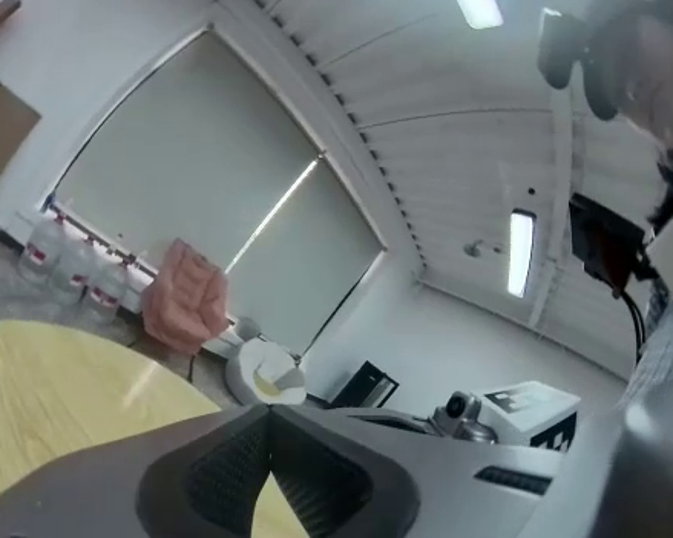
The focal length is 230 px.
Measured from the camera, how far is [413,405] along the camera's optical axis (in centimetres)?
291.9

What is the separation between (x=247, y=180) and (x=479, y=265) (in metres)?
2.931

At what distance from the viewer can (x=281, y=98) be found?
197.1cm

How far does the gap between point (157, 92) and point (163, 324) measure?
6.146 feet

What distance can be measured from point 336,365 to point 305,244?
1.830 metres

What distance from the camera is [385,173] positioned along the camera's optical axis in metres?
2.709

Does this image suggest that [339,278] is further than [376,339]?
No

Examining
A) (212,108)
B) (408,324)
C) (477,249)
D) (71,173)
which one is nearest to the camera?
(71,173)

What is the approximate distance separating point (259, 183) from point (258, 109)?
71.2cm

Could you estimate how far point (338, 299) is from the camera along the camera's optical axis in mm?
3133

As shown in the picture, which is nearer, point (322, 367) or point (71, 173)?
point (71, 173)

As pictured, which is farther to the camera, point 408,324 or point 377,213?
point 408,324

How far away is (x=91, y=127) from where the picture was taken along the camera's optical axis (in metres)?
0.965

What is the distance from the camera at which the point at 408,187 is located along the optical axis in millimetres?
2678

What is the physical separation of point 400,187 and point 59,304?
3.421 m

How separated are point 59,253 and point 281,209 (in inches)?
76.82

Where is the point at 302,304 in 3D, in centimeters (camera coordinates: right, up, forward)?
(-39.6, -42.4, 274.6)

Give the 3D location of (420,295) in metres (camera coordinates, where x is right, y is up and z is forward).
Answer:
(1.379, -0.404, 3.833)

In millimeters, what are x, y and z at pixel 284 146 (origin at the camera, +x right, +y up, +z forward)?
(-460, 1228, 2147)

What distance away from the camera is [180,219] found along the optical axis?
1.649 meters

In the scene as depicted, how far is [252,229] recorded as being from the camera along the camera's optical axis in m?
2.118

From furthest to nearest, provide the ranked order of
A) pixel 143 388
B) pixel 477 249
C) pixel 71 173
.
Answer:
pixel 477 249 → pixel 71 173 → pixel 143 388

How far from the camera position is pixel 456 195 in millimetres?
2337
